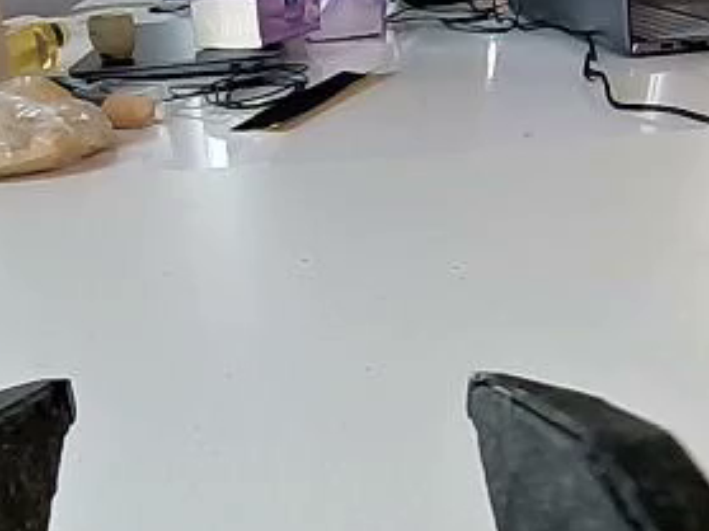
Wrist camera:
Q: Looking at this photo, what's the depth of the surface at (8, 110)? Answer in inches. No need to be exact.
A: 23 in.
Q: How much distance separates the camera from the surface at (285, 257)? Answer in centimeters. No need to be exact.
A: 44 cm.
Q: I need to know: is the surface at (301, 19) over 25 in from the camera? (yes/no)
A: Yes.
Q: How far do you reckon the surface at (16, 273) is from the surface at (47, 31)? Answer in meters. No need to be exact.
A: 0.55 m.
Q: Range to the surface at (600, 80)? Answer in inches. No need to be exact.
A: 32 in.
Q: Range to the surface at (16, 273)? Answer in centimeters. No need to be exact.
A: 41 cm.
